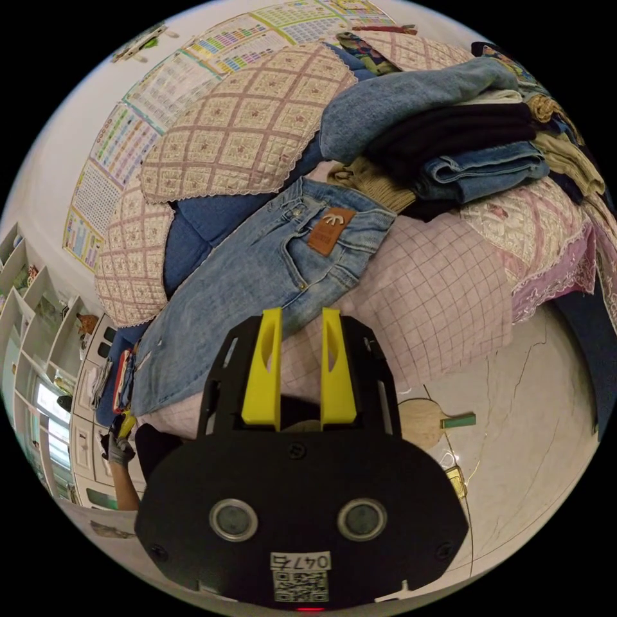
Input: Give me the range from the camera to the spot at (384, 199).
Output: 211 millimeters.
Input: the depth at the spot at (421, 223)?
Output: 191 millimeters.
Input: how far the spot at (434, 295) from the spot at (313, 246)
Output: 164 millimeters.
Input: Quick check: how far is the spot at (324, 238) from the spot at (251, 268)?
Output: 139 millimeters.
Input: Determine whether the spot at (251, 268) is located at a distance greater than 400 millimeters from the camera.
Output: No.
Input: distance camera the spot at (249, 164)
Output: 435 millimeters.
